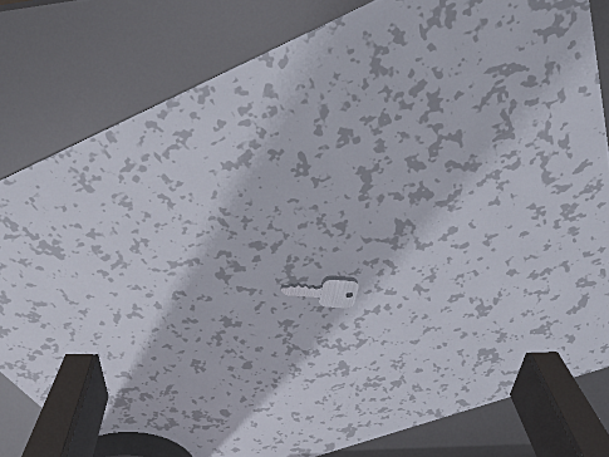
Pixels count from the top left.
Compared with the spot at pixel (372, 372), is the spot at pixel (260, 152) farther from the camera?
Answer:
No
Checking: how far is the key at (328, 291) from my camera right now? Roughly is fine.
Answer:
Approximately 30 cm
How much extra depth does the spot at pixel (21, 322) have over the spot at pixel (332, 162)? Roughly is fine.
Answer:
Approximately 4 cm
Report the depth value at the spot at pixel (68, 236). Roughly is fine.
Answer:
Approximately 27 cm
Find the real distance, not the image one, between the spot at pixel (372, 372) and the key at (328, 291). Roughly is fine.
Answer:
Approximately 8 cm
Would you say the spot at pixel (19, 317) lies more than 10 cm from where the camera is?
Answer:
Yes
